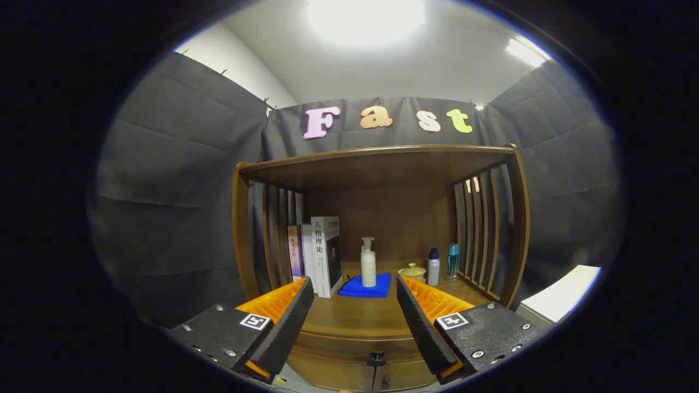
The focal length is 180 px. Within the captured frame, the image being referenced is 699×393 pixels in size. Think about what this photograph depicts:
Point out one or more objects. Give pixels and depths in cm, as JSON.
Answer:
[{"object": "folded blue cloth", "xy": [380, 288], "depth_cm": 45.2}, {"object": "white bottle", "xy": [433, 266], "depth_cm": 44.7}]

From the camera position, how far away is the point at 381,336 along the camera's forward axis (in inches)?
9.61

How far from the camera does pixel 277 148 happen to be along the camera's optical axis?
1.14 metres

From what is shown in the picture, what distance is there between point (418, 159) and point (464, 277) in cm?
44.9

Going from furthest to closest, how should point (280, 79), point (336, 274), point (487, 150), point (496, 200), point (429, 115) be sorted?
point (280, 79)
point (429, 115)
point (336, 274)
point (496, 200)
point (487, 150)

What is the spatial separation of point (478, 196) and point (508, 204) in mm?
765

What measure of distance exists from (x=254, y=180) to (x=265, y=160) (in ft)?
2.92

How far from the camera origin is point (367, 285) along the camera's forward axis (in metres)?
0.47

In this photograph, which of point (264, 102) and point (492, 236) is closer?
point (492, 236)

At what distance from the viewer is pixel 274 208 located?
43.4 centimetres

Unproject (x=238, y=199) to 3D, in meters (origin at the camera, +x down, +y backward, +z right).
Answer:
(-0.009, -0.299, -0.226)

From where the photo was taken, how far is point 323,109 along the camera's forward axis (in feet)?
4.01

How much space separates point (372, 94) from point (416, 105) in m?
1.19

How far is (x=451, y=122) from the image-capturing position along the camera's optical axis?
43.09 inches

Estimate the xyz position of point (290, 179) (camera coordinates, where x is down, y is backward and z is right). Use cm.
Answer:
(-6.6, -39.9, -14.9)

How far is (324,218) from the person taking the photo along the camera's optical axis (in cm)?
44.4

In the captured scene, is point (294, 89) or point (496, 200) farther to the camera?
point (294, 89)

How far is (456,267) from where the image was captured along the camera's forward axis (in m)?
0.46
